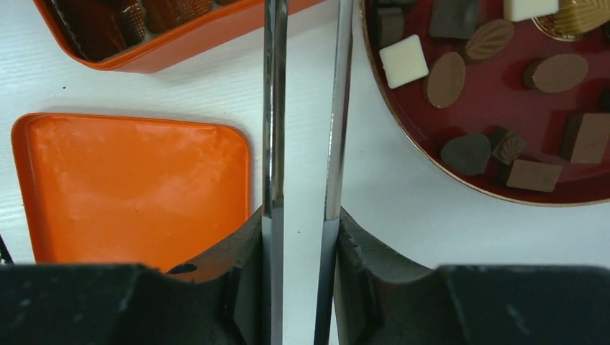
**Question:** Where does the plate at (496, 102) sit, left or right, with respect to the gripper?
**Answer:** Right

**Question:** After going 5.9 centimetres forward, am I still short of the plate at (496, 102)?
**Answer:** Yes

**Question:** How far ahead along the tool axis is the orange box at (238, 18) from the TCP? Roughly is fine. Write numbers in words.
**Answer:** Eleven centimetres

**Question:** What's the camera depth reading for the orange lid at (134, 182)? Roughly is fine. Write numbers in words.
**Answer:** Twenty-six centimetres

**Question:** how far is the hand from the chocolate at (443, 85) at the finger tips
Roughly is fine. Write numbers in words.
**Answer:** Fourteen centimetres

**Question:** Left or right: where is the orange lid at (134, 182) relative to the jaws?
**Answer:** Left

